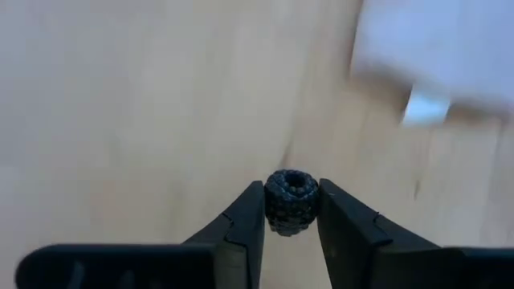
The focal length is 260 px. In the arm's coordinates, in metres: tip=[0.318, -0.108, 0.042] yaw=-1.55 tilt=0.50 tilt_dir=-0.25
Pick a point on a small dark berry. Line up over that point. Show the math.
Small dark berry: pixel (291, 199)
Going straight down, the gripper lands at: (283, 192)
Offset right in the image: about 0.000 m
Offset up in the image: about -0.002 m
Image right, in the arm's axes = (cos(yaw), sin(yaw)) = (cos(-1.55), sin(-1.55)) = (0.021, -1.000)
Image up, in the arm's axes = (-sin(yaw), cos(yaw)) = (1.000, 0.021)
Move = offset right * image right + offset up * image up = 0.000 * (0.021, -1.000) + (-0.002) * (1.000, 0.021) = (-0.002, 0.000) m
Target = tip + move = (0.318, -0.108) + (-0.002, 0.000) = (0.316, -0.108) m
Length of the move = sqrt((-0.002)^2 + 0.000^2) = 0.002 m
Lined up already (within 0.02 m)? 0.002 < 0.02, so yes
